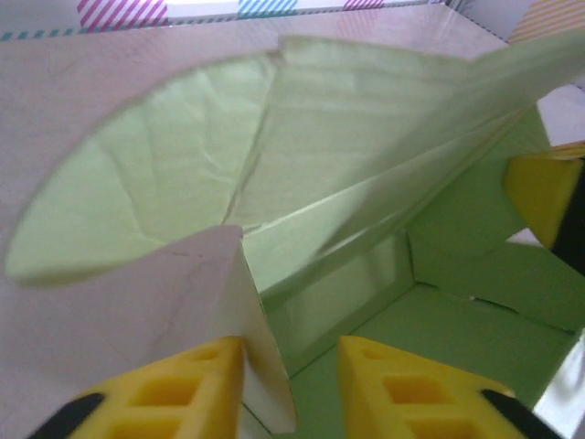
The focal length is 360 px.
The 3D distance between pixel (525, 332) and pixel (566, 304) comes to 21 mm.
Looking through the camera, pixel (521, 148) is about 144 mm away.
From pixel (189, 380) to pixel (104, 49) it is 340 mm.
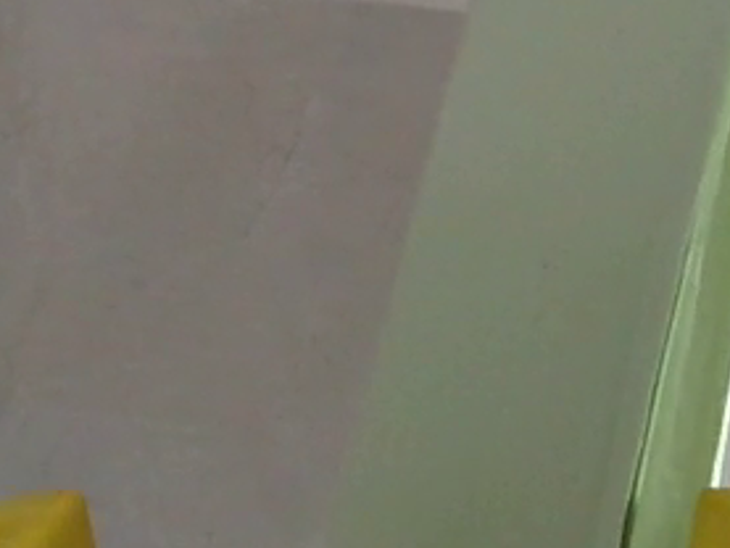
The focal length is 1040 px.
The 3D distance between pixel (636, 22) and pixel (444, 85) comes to 128 mm.
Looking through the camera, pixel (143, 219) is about 242 mm away.
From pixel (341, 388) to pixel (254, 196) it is 48 mm.
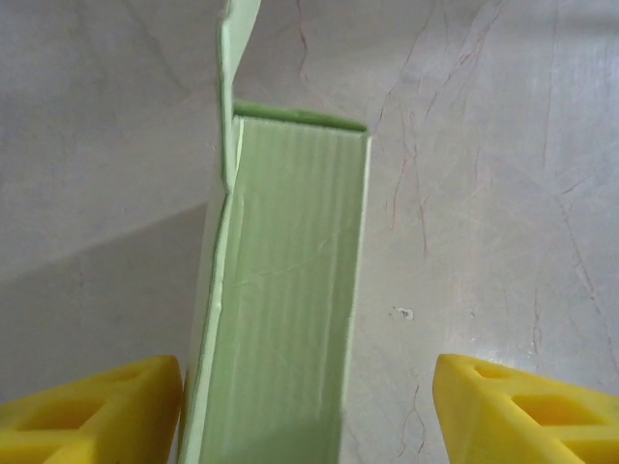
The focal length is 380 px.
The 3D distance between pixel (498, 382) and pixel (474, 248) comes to 140 mm.
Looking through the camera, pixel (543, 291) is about 202 mm away.
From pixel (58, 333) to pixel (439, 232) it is 203 mm.
